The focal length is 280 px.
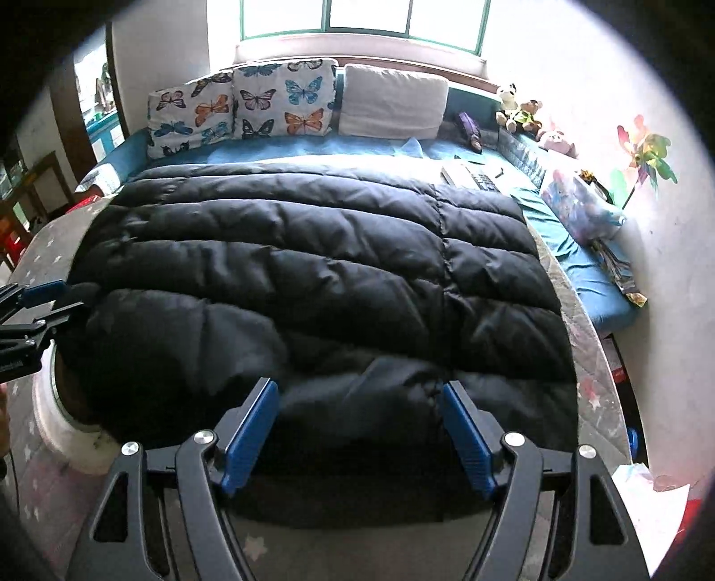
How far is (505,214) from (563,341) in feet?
0.38

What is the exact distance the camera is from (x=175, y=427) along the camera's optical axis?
113 millimetres

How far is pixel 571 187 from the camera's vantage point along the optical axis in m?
0.81

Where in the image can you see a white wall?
(661, 277)

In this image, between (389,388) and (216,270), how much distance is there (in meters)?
0.12

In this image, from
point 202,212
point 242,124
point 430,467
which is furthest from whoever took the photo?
point 242,124

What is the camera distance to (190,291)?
0.14 m

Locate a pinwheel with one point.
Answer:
(648, 156)

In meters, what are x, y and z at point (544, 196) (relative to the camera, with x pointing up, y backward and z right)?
(0.501, -0.973, 0.859)

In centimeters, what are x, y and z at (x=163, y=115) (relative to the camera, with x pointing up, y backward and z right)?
(121.1, -107.1, -124.9)

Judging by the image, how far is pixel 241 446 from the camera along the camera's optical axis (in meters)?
0.07

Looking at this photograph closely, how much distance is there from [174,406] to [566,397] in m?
0.22

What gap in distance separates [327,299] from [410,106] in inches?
71.27

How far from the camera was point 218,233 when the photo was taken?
6.18 inches

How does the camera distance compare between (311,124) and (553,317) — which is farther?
(311,124)

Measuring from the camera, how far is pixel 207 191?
0.609 feet

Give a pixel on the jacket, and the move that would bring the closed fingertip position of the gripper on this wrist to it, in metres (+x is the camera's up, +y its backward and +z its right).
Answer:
(313, 268), offset (0.057, -0.017, -0.026)

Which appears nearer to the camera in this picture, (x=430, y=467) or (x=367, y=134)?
(x=430, y=467)

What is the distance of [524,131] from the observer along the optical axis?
4.683 feet

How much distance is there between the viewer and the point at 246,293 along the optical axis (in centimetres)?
13.9
